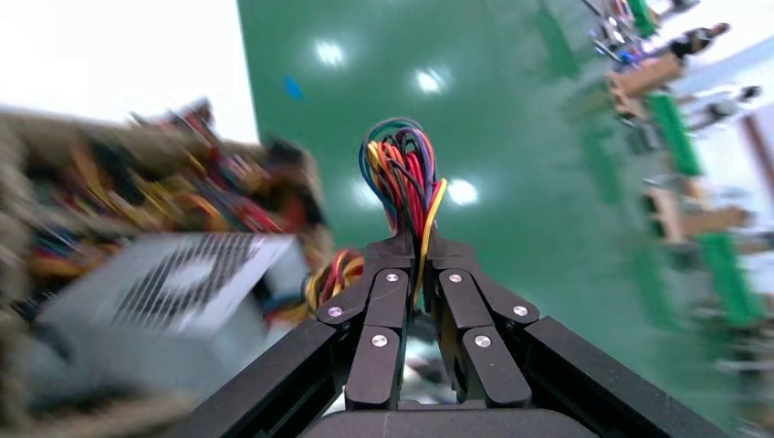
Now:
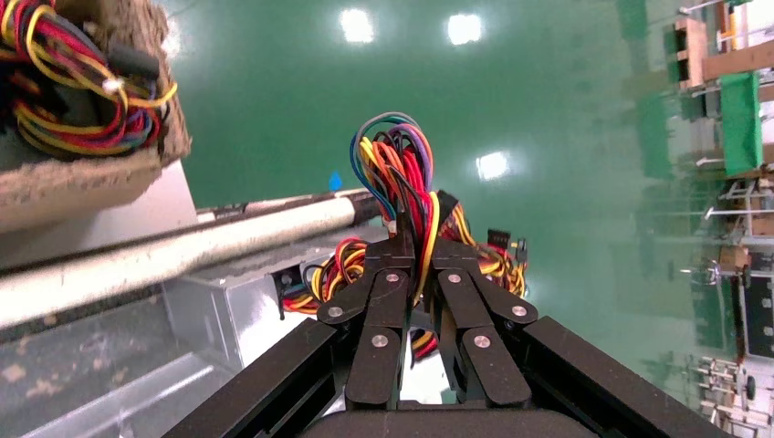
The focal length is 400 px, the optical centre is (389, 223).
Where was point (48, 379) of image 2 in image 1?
out of view
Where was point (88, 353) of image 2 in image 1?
out of view
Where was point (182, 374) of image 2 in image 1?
out of view
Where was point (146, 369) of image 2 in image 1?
out of view
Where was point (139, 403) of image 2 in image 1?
out of view
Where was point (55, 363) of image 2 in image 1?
out of view
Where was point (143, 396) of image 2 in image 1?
out of view
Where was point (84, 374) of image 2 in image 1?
out of view
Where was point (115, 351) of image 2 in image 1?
out of view
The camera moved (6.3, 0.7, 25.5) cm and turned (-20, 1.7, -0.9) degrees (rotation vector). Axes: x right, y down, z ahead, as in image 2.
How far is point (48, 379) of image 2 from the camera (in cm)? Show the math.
In image 1: out of view, so can't triangulate
Depth ≈ 27.7 cm
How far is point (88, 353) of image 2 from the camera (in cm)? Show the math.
In image 1: out of view, so can't triangulate
Depth ≈ 29.2 cm
